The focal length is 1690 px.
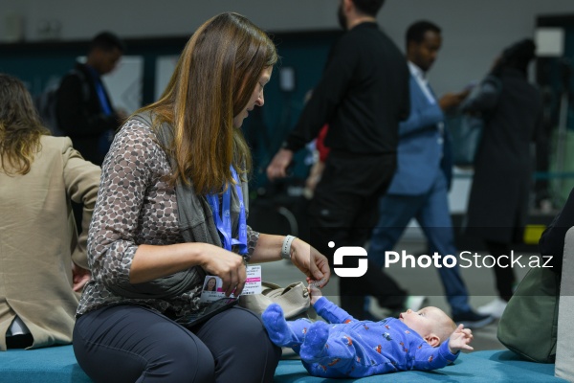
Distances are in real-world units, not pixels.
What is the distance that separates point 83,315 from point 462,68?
54.7ft

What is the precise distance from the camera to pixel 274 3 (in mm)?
21742

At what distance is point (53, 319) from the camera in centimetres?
538

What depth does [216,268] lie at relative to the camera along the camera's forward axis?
3.96 m

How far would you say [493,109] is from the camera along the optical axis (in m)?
10.5

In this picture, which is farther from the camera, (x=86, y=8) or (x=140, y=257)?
(x=86, y=8)

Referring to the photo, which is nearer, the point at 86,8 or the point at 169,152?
the point at 169,152

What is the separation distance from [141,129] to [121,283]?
1.38 feet

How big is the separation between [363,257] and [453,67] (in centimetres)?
1377

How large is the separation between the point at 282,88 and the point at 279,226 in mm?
3961

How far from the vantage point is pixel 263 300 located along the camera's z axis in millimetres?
4980

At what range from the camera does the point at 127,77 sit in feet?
70.8

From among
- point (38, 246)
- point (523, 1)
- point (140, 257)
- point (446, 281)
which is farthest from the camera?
point (523, 1)

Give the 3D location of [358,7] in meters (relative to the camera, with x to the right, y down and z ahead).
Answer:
(0.36, -0.93, 8.56)

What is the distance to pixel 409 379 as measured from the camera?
182 inches

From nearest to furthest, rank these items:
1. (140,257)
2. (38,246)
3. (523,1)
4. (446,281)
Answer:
(140,257) < (38,246) < (446,281) < (523,1)

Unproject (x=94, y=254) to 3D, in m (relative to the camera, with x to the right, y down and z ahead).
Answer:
(-0.47, 0.15, 4.09)

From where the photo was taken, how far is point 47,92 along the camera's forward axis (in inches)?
479

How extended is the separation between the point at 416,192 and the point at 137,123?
17.8 ft

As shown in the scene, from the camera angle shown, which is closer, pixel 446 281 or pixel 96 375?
pixel 96 375

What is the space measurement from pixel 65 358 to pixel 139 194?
0.99m

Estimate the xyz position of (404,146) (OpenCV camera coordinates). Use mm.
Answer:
(681, -264, 9828)

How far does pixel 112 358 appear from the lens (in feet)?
13.8
